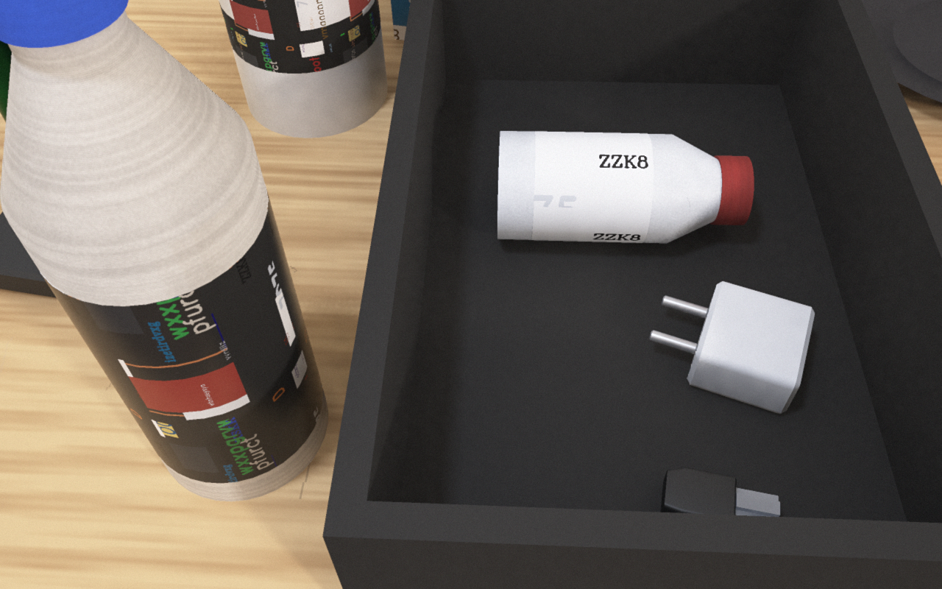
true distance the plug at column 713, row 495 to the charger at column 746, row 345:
6.0 cm
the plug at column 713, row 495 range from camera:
28.9 cm
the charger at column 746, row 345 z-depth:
31.5 cm
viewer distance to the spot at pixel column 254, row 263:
23.2 cm
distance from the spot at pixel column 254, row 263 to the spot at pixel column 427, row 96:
15.6 cm
